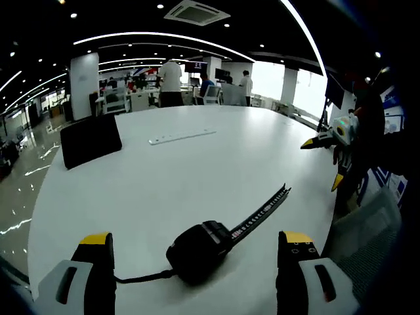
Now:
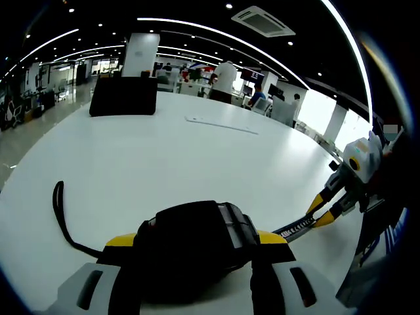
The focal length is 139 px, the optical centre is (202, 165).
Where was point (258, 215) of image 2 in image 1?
[236, 207]
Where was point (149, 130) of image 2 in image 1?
[127, 167]
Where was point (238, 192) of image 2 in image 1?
[216, 195]
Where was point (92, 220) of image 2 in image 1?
[128, 260]
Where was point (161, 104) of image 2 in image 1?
[123, 133]
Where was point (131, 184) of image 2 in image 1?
[140, 221]
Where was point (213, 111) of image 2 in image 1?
[171, 123]
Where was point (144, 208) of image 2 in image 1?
[159, 234]
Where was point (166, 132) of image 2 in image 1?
[141, 164]
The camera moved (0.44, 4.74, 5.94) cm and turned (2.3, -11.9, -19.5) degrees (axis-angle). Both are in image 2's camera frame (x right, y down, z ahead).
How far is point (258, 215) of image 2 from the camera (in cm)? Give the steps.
Same point in image 1: (236, 207)
Lens distortion: too large to triangulate
Depth by eye ~ 18.2 cm
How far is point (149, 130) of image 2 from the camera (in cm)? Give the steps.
Same point in image 1: (127, 167)
Lens distortion: too large to triangulate
Depth by eye ~ 30.4 cm
